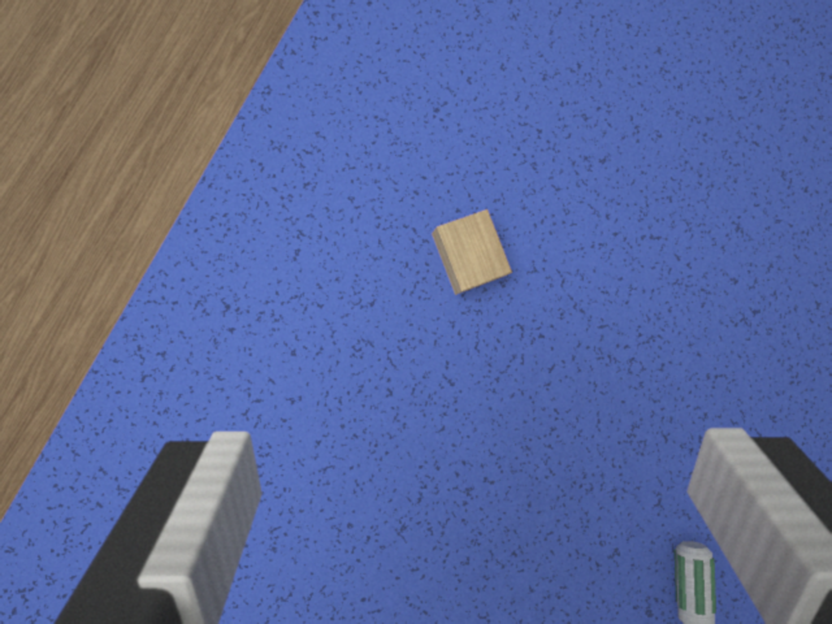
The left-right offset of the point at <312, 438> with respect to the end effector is 6.6 cm left.
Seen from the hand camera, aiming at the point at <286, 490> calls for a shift down.
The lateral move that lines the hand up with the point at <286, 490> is 7.9 cm left.
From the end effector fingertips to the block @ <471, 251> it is 20.6 cm.
